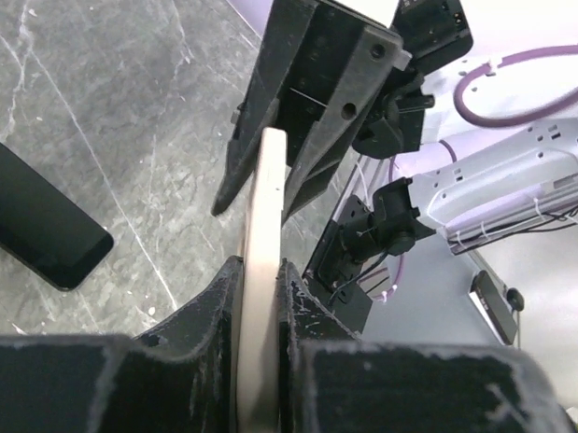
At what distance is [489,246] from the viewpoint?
40.48 inches

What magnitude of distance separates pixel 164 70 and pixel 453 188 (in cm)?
40.3

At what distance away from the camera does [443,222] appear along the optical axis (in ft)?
1.680

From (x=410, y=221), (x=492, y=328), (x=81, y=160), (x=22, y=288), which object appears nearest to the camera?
(x=22, y=288)

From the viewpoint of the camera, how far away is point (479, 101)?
0.339 m

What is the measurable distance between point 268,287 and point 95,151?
373 mm

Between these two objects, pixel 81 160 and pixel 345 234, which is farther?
pixel 345 234

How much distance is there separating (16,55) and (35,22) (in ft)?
0.184

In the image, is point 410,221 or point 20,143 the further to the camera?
point 410,221

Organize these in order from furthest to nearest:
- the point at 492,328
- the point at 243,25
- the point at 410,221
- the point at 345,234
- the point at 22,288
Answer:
the point at 492,328 → the point at 243,25 → the point at 345,234 → the point at 410,221 → the point at 22,288

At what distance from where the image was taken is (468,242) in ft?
2.827

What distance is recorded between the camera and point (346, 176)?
72.8 centimetres

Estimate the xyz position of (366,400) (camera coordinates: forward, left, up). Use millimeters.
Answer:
(32, -6, -15)

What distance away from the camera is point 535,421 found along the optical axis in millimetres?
31

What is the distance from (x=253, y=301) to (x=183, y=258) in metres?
0.341

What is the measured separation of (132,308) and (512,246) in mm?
963

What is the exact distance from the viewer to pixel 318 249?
593mm

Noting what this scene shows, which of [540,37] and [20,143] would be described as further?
[540,37]

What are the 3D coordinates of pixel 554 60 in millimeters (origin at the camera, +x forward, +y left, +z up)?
(334, -218, 129)

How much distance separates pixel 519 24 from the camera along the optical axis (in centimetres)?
62.5

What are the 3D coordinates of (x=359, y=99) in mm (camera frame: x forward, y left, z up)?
(213, -37, 61)

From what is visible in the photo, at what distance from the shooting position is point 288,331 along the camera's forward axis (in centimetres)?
8.2

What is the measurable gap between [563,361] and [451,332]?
2.757ft
